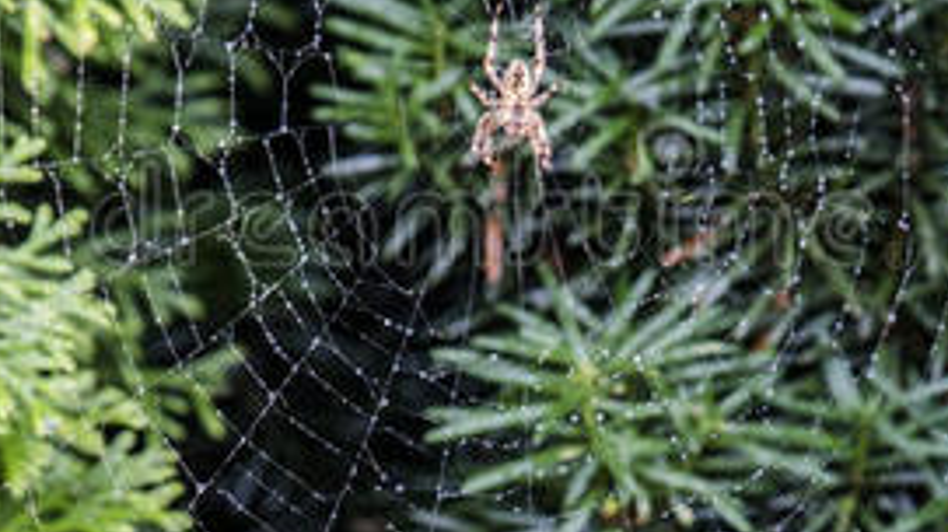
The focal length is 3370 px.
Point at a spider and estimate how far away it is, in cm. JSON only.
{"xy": [512, 103], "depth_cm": 63.4}
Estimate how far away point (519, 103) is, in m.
0.633
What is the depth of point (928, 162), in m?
0.636
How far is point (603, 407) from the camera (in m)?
0.614
